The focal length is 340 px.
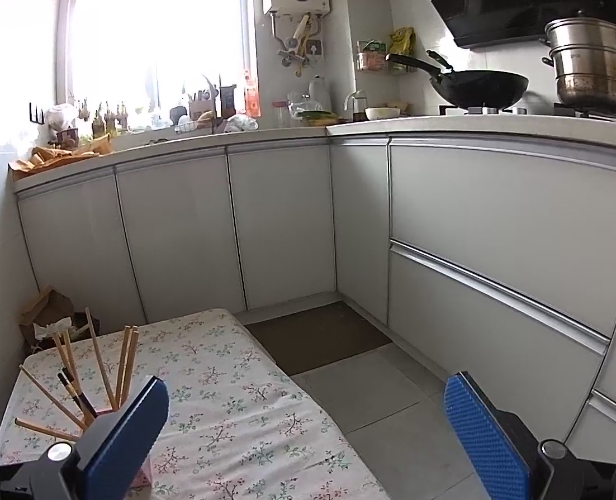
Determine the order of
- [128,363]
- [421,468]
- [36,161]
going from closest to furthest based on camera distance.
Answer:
[128,363] < [421,468] < [36,161]

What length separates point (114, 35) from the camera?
54.29 inches

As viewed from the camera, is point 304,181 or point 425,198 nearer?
point 425,198

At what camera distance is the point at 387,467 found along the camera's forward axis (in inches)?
27.14

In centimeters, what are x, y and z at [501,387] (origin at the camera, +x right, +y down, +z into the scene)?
(47.1, 32.1, 68.9)

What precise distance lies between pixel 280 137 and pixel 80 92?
46.73 inches

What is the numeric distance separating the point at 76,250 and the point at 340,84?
4.631 feet

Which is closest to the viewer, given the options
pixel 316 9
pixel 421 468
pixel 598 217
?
pixel 598 217

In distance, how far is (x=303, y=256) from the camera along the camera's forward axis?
1.383m

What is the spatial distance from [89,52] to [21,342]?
1504 millimetres

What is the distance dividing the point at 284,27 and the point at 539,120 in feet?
4.968

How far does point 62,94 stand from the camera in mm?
1334

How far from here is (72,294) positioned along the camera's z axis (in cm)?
103.5

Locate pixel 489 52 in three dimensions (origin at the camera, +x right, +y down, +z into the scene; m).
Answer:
(0.700, -0.790, 1.049)

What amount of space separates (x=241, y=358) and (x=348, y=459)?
12.93 inches

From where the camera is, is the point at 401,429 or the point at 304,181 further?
the point at 304,181

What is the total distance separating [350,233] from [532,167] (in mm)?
791

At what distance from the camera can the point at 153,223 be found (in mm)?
1113

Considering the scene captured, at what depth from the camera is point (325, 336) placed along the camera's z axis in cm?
128.3

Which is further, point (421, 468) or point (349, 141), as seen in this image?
point (349, 141)

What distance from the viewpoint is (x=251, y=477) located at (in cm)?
38.3

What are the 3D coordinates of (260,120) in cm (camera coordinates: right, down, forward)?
(-23.9, -66.6, 167.7)

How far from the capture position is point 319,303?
1.483 m
